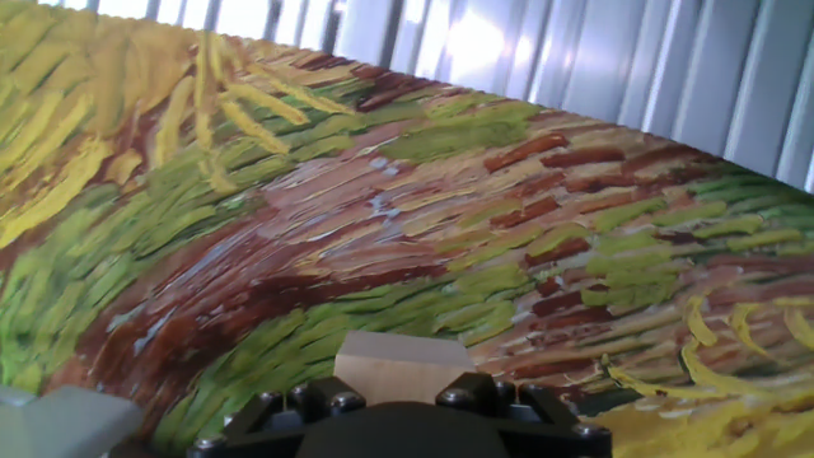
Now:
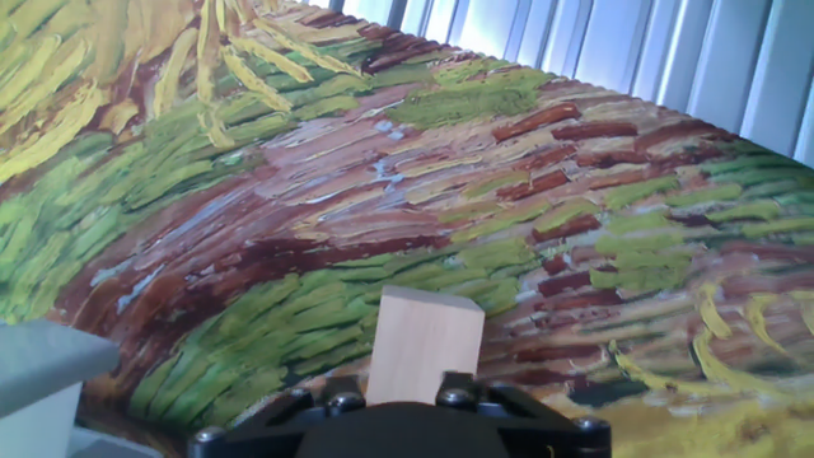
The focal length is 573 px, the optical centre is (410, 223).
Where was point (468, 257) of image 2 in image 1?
[465, 284]
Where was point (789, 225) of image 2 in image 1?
[772, 238]
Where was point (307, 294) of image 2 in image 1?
[312, 327]
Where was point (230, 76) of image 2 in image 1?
[228, 123]
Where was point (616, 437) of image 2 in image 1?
[615, 442]
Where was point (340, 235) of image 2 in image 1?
[341, 270]
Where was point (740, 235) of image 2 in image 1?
[726, 250]
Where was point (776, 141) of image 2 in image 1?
[759, 163]
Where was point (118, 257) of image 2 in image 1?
[132, 303]
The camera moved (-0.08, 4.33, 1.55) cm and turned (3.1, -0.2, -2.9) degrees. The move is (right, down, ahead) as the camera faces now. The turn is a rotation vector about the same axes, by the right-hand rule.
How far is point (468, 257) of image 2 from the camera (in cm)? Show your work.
In image 1: (465, 284)
Lens distortion: small
Corrected for the turn = (465, 284) rotated by (-3.1, 0.2, 2.9) degrees = (463, 318)
Parallax in y = 318 - 257 = 61 px
Pixels from centre = 318 - 223 = 95 px
Depth = (focal length · move down - pixels from centre · move ahead) / parallax = (573 · 4.33 - 95 · 1.55) / 61 = (2481.09 - 147.25) / 61 = 2333.84 / 61 = 38.3 cm
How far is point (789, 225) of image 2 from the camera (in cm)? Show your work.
In image 1: (772, 238)
Lens distortion: small
Corrected for the turn = (772, 238) rotated by (-3.1, 0.2, 2.9) degrees = (774, 288)
Parallax in y = 288 - 225 = 63 px
Pixels from centre = 288 - 223 = 65 px
Depth = (focal length · move down - pixels from centre · move ahead) / parallax = (573 · 4.33 - 65 · 1.55) / 63 = (2481.09 - 100.75) / 63 = 2380.34 / 63 = 37.8 cm
